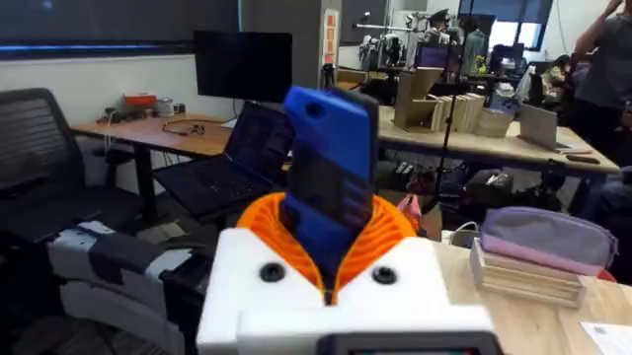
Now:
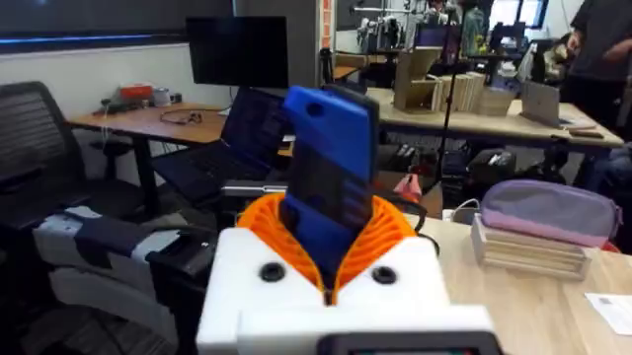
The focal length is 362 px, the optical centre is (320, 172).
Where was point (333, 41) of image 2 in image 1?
[336, 57]
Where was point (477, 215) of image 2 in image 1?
[476, 239]
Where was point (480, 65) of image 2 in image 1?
[480, 86]
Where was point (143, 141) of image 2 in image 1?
[143, 149]
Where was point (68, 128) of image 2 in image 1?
[71, 135]
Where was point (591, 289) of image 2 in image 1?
[586, 318]
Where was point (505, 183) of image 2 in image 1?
[503, 209]
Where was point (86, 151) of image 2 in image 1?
[87, 158]
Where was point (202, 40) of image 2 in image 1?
[208, 53]
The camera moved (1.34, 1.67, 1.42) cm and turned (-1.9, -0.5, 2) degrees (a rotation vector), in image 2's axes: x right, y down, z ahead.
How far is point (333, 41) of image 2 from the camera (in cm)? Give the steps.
Same point in image 1: (336, 57)
Lens distortion: small
Corrected for the turn = (336, 57) rotated by (1.9, 0.5, -2) degrees = (335, 43)
Shift in x = 335 − 333 = 2 px, too small to triangulate
Estimated depth ≈ 324.0 cm
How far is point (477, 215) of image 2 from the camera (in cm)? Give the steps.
Same point in image 1: (476, 239)
Lens distortion: small
Corrected for the turn = (476, 239) rotated by (1.9, 0.5, -2) degrees = (481, 221)
Shift in y = 221 − 215 = 6 px, too small to triangulate
Estimated depth ≈ 75.0 cm
